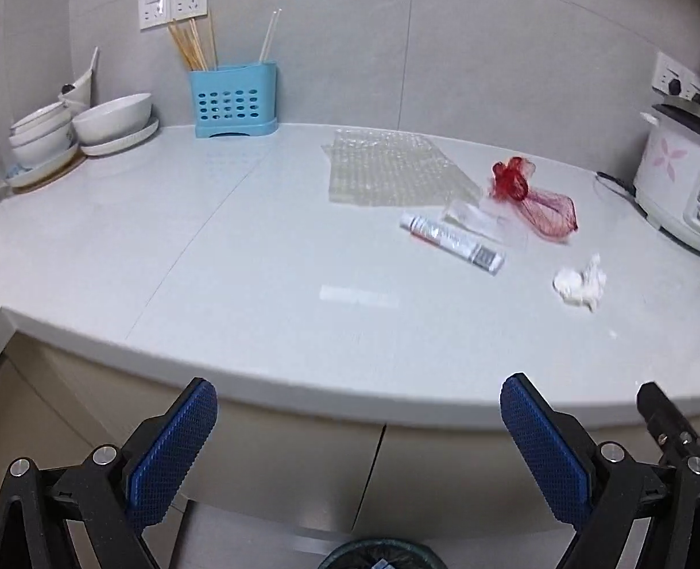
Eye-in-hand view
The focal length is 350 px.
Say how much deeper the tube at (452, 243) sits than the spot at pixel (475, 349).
roughly 8.3 cm

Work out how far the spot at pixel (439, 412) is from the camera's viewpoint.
roughly 21.9 cm

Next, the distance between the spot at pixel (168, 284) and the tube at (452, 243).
roughly 26.2 cm

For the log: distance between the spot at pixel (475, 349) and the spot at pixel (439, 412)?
roughly 5.5 cm

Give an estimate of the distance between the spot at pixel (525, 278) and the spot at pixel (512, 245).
roughly 5.3 cm

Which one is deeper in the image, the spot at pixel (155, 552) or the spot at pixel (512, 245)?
the spot at pixel (155, 552)

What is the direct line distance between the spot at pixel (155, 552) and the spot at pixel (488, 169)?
roughly 104.6 cm

